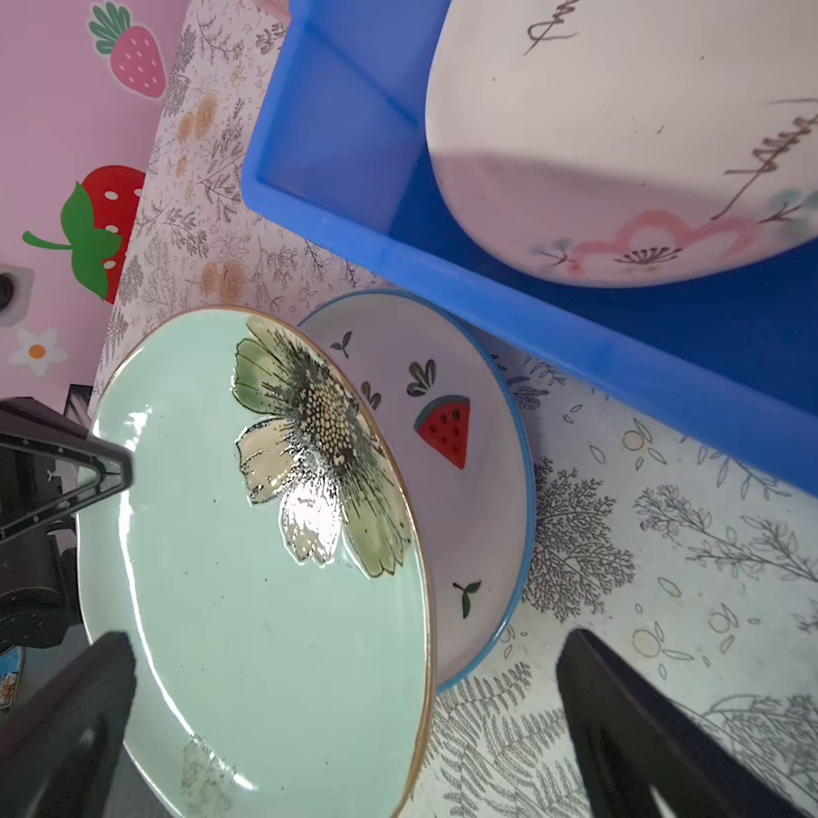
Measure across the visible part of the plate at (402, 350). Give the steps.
True span: about 16.7 cm
Edge pixels: (380, 291), (506, 624)
Span in the image = sqrt((506 - 380)^2 + (624 - 291)^2) = 356 px
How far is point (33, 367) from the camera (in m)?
0.603
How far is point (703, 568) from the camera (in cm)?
16.7
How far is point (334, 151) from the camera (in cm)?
22.8
